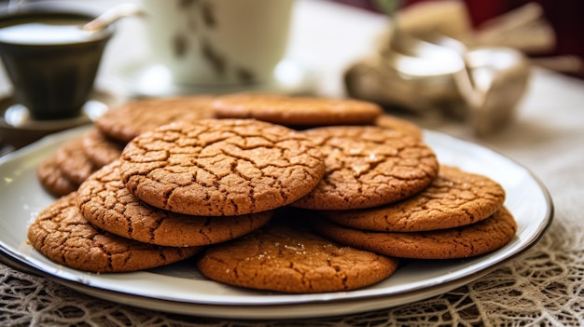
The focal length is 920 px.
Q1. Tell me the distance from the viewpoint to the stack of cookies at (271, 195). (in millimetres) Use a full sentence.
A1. The depth of the stack of cookies at (271, 195) is 326 millimetres.

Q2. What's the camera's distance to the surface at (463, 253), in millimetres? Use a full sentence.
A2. Seen from the camera, the surface at (463, 253) lies at a depth of 330 millimetres.

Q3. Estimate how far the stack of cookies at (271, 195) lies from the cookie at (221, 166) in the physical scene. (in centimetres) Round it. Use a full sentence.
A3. A straight line from the cookie at (221, 166) to the stack of cookies at (271, 195) would be 3 centimetres long.

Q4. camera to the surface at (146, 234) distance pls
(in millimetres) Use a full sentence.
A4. Relative to the camera, the surface at (146, 234) sits at a depth of 324 millimetres.

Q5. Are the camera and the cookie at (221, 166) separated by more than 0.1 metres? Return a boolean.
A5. true

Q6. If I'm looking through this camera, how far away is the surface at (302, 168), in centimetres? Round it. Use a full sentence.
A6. From where the picture was taken, the surface at (302, 168) is about 34 centimetres away.

